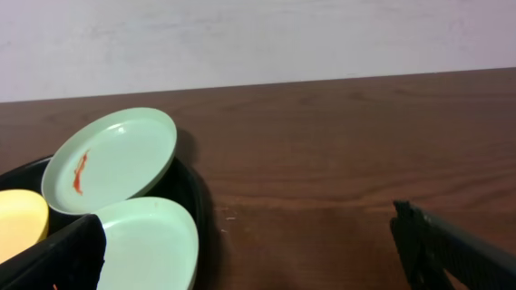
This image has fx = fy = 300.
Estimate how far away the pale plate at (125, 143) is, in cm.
38.1
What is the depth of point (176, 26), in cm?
57.6
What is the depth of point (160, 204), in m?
0.309
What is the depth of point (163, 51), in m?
0.607
